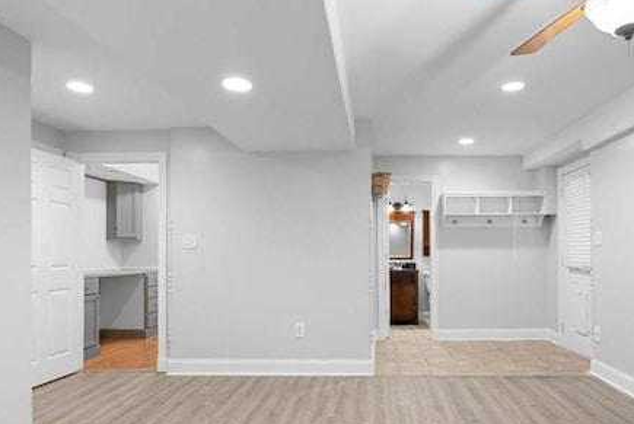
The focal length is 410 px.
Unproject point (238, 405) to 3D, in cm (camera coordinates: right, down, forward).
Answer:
(-58, 148, 308)

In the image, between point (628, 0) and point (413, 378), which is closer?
point (628, 0)

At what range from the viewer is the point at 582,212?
4.35 metres

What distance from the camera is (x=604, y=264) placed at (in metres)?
3.40

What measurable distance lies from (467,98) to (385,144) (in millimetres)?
1588

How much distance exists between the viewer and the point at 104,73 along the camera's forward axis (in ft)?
10.3

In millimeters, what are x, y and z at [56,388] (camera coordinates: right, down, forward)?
(-2213, 1536, 3714)

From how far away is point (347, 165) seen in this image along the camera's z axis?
13.0 ft

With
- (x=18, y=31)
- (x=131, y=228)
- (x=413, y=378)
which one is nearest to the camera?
(x=18, y=31)

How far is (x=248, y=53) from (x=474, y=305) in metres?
4.32

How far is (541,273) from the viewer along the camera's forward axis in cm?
502

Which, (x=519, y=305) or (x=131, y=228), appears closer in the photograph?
(x=519, y=305)

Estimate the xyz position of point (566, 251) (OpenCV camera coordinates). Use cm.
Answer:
(306, 48, 465)

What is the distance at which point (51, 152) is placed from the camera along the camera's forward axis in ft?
14.2

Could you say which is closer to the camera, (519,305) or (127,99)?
(127,99)

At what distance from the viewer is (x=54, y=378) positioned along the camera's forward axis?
155 inches

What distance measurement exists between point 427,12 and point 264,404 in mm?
2837

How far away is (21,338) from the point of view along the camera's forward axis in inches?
94.2

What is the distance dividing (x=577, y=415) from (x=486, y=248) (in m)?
2.80

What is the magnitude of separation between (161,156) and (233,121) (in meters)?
1.41

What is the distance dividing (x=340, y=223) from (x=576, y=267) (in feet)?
9.32

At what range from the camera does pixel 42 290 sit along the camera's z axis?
152 inches

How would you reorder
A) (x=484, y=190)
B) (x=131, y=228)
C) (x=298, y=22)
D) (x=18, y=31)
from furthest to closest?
(x=131, y=228), (x=484, y=190), (x=18, y=31), (x=298, y=22)
